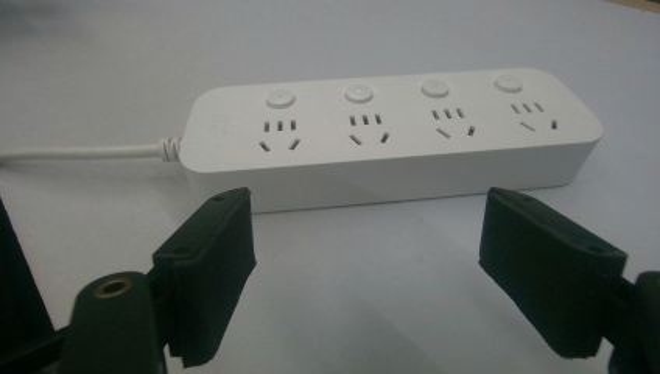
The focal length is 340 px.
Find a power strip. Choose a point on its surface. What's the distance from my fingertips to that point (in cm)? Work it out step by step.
Where the fingertips would meet: at (355, 212), depth ≈ 11.2 cm
Power strip: at (344, 142), depth ≈ 15.2 cm
Forward = object depth − fingertip depth = 15.2 − 11.2 = 4.0 cm
Right of the fingertips ≈ -0.2 cm
Down from the fingertips ≈ -2.9 cm
Straight-line distance = √(forward² + right² + down²) = √(4.0² + (-0.2)² + (-2.9)²) = 4.9 cm
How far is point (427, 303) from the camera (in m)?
0.14
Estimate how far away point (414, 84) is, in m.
0.18
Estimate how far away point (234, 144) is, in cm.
15.3
